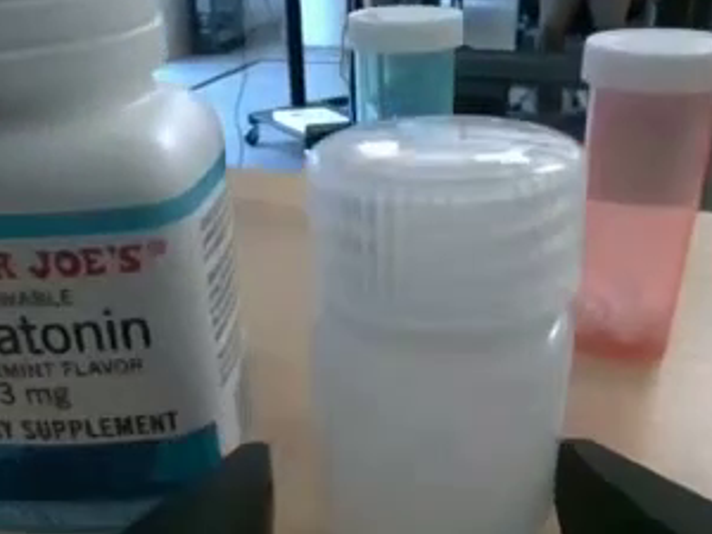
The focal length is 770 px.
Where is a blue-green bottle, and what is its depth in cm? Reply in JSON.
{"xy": [404, 60], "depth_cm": 17.2}
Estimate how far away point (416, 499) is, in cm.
9.2
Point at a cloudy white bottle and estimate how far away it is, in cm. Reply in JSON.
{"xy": [440, 364], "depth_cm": 8.2}
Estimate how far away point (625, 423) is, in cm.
14.5
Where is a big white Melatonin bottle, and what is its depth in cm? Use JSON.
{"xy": [10, 233], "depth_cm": 9.0}
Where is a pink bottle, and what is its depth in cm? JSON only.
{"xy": [649, 195], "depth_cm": 14.7}
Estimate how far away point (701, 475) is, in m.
0.131
